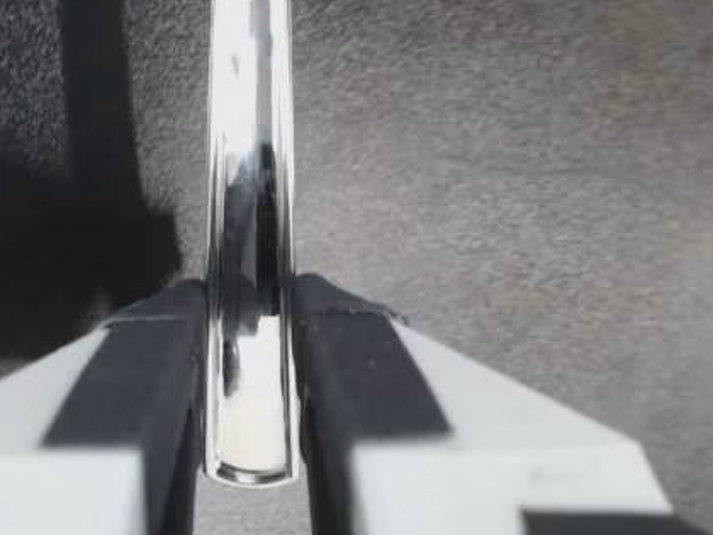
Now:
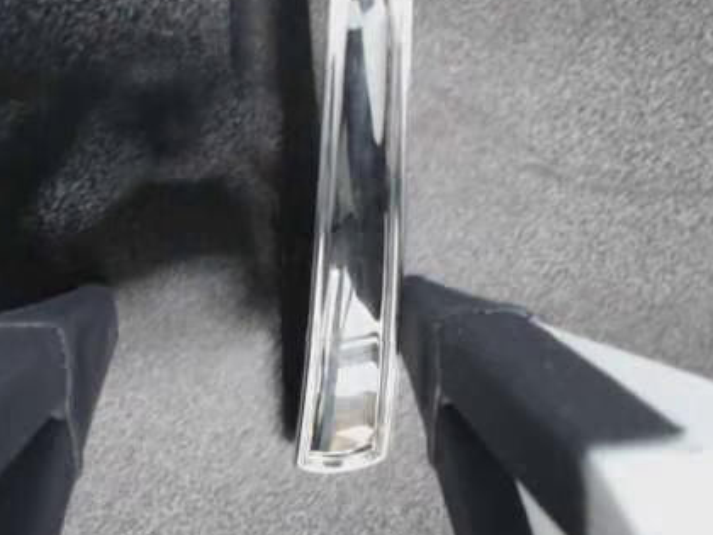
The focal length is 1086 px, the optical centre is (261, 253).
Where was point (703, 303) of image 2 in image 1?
[604, 271]
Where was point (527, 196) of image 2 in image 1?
[444, 180]
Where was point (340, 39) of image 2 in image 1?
[281, 32]
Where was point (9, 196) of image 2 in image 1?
[5, 195]
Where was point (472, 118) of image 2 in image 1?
[391, 113]
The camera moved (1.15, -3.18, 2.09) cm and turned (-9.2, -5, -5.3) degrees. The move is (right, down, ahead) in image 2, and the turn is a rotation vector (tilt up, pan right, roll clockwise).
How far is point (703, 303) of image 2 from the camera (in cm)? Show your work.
Match in image 1: (604, 271)
Lens distortion: small
Corrected for the turn = (604, 271) rotated by (9.2, 5, 5.3) degrees = (720, 131)
Shift in y = 131 - 303 = -172 px
Pixels from centre = 131 - 253 = -122 px
Depth = (focal length * move down - pixels from centre * move ahead) / shift = (1086 * (-3.18) - (-122) * 2.09) / (-172) = (-3453.48 - (-254.98)) / (-172) = -3198.5 / (-172) = 18.6 cm
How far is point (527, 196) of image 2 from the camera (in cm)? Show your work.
Match in image 1: (444, 180)
Lens distortion: small
Corrected for the turn = (444, 180) rotated by (9.2, 5, 5.3) degrees = (563, 21)
Shift in y = 21 - 196 = -175 px
Pixels from centre = 21 - 253 = -232 px
Depth = (focal length * move down - pixels from centre * move ahead) / shift = (1086 * (-3.18) - (-232) * 2.09) / (-175) = (-3453.48 - (-484.88)) / (-175) = -2968.6 / (-175) = 17.0 cm
